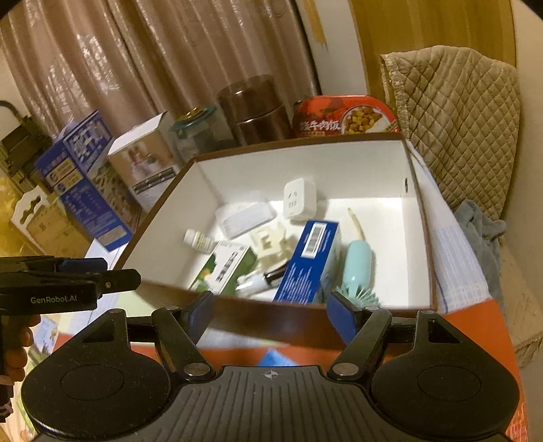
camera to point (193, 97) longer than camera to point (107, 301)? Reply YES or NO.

YES

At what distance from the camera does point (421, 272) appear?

The camera is 193mm from point (421, 272).

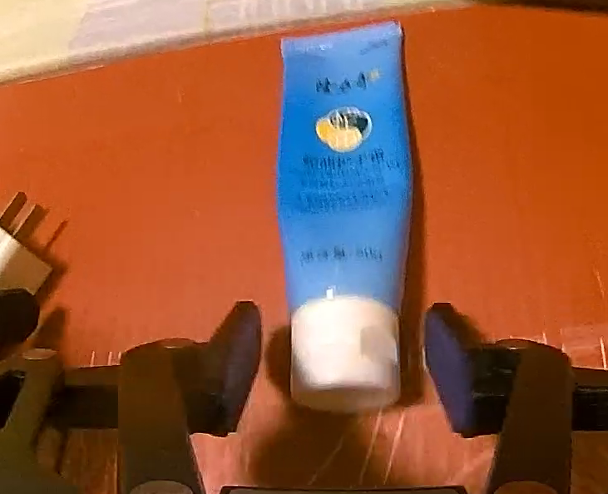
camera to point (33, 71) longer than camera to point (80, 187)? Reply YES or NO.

YES

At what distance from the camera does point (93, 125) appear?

The camera is 240mm from point (93, 125).

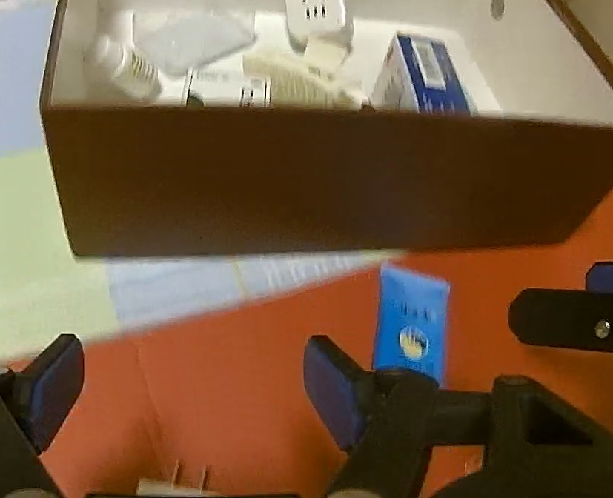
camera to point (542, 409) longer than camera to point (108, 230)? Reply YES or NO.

NO

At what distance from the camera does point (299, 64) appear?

The camera is 358mm from point (299, 64).

